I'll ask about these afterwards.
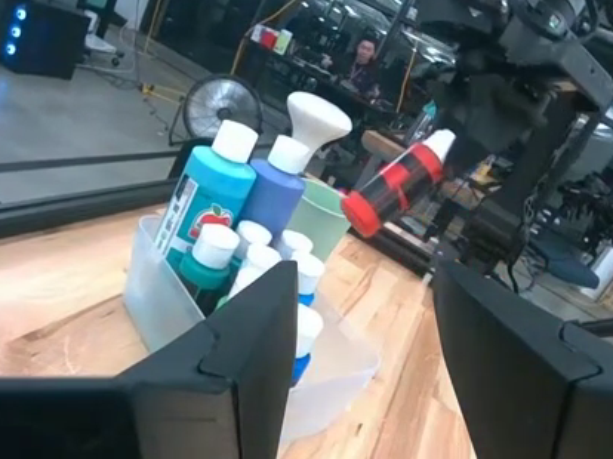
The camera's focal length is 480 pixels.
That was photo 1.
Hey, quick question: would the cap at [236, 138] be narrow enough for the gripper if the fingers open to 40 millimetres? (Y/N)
Y
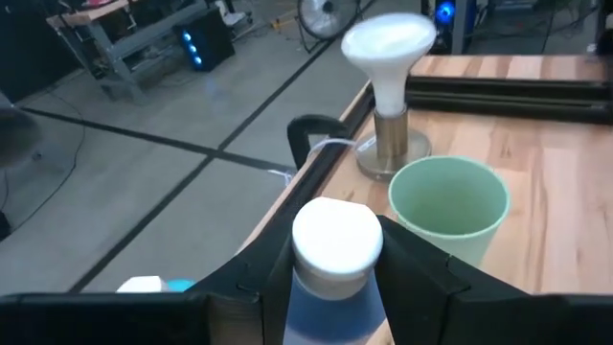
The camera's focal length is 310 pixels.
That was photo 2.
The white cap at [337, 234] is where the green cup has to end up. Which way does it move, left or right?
left
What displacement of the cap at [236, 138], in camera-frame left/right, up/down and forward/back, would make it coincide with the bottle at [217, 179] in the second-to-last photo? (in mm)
12 millimetres left / 29 millimetres down / 7 millimetres back
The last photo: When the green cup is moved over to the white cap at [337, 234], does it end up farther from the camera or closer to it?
closer
